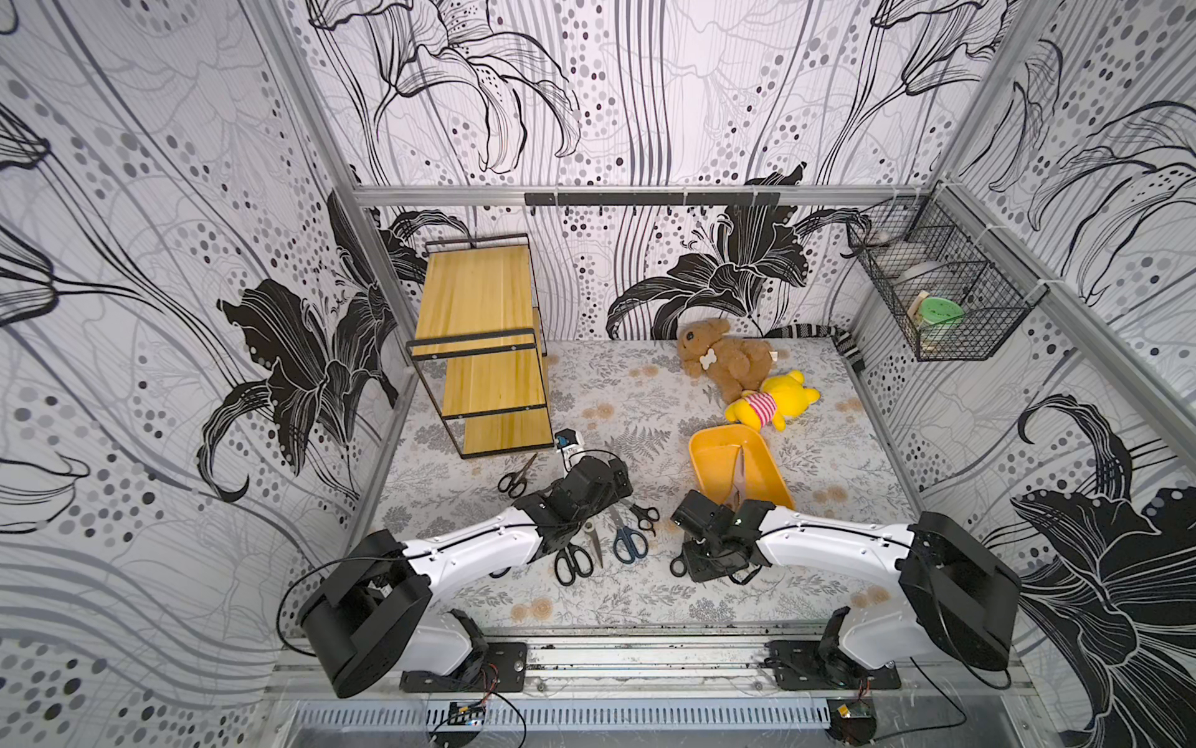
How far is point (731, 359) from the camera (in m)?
1.049
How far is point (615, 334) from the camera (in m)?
1.260
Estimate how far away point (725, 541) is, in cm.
63.0
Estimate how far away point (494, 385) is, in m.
0.924
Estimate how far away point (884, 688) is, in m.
0.728
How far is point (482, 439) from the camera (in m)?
1.035
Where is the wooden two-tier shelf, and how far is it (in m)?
(483, 364), 0.957 m
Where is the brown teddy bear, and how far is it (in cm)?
(736, 367), 103.4 cm
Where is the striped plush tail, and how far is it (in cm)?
(790, 330), 123.8 cm
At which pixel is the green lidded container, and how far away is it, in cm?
(934, 315), 79.8 cm
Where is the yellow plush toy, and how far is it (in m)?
(777, 400), 1.030 m
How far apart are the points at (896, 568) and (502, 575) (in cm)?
65.1
